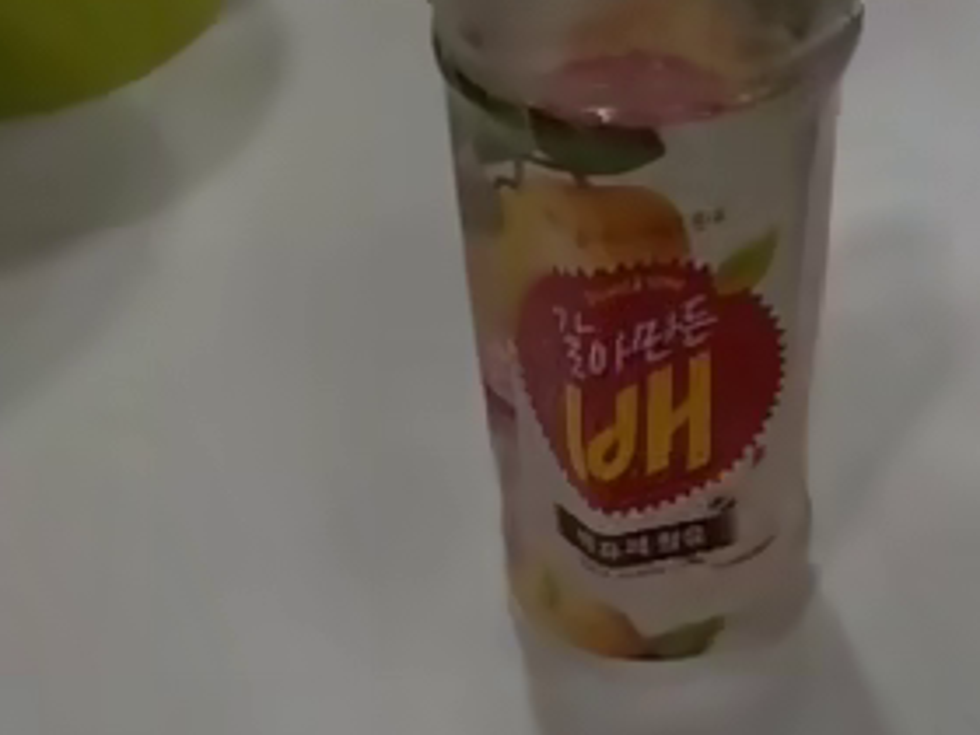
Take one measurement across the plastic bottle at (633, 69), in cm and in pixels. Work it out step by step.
Physical span ≈ 6.2 cm
Edge pixels: (449, 95), (855, 39)
Apparent span = sqrt((855 - 449)^2 + (95 - 39)^2) = 410 px
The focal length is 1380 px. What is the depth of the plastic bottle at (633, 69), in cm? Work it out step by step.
Distance = focal length * physical span / apparent span = 1380 * 6.2 / 410 = 20.9 cm
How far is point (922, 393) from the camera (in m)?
0.35
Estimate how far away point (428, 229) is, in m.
0.42
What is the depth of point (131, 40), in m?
0.48
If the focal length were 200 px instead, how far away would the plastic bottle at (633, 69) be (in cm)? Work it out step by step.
Distance = focal length * physical span / apparent span = 200 * 6.2 / 410 = 3.0 cm
